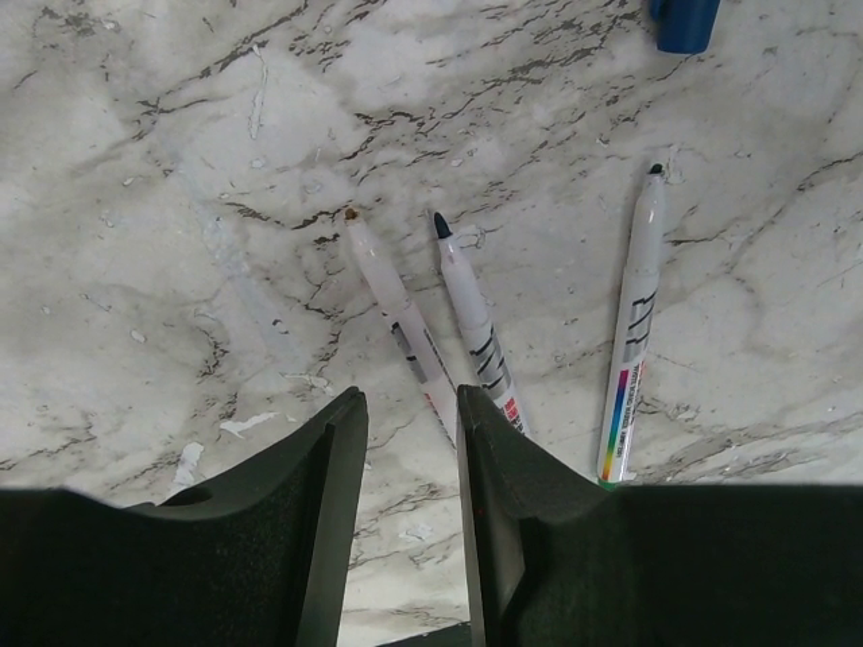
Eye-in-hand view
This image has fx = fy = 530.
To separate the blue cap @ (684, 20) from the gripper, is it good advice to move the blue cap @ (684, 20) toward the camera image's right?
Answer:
Yes.
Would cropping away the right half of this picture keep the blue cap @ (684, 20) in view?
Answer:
No.
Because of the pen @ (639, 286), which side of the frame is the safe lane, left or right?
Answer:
Left.
